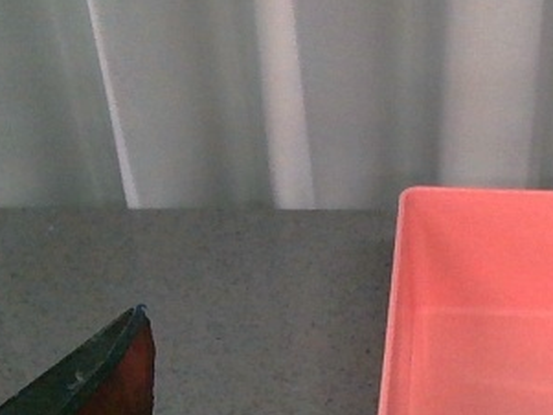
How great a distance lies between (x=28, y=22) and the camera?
66.7 centimetres

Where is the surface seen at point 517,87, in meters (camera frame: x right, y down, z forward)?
(0.202, -0.101, 0.590)

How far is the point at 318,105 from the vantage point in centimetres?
63.7

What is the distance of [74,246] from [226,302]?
16.5cm

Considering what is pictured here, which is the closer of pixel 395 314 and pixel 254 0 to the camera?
pixel 395 314

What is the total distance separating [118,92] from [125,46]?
0.140 ft

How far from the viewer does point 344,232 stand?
2.136 ft

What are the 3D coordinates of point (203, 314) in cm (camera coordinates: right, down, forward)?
(-5.3, 8.1, 57.3)

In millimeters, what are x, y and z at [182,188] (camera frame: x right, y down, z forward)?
(-87, -19, 723)

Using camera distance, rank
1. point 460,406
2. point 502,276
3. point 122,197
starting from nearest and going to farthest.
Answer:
point 460,406 → point 502,276 → point 122,197

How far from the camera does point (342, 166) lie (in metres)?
0.67

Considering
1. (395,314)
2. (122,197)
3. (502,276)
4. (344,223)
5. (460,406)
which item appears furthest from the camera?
(122,197)

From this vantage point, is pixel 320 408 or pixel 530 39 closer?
pixel 320 408

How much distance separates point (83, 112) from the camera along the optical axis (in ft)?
2.33

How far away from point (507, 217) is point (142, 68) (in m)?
0.34

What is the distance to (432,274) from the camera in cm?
53.5

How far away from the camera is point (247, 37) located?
2.064ft

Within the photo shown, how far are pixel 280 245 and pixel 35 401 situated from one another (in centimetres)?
55.9

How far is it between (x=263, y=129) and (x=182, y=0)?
5.19 inches

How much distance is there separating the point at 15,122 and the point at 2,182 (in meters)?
0.06

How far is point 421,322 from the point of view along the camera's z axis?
0.53m

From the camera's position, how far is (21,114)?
0.71 meters

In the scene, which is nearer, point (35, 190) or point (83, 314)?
point (83, 314)
